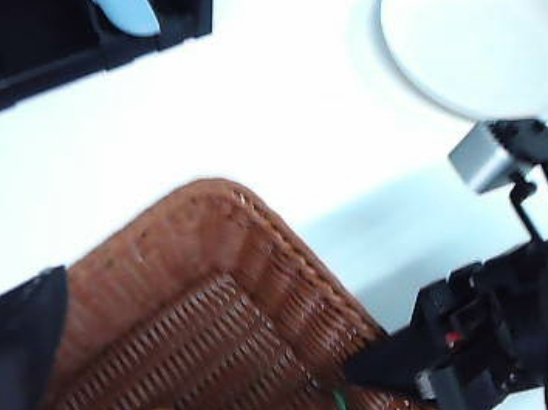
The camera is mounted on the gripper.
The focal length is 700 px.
Prompt: Would you say the point at [13, 333] or the black rack at [33, 22] is farther from the camera? Answer in a sentence.
Response: The black rack at [33, 22] is farther.

Prompt: Are the camera and the basket at [217, 299] separated by more than 300 mm? Reply YES or NO.
Response: YES.

Prompt: which one is more distant the point at [466, 384] or the point at [58, 71]
Answer in a sentence.
Response: That would be the point at [58, 71].

Prompt: Estimate the camera's range to the point at [372, 183]. Roughly is fine. Tell me briefly.
Response: About 535 mm.

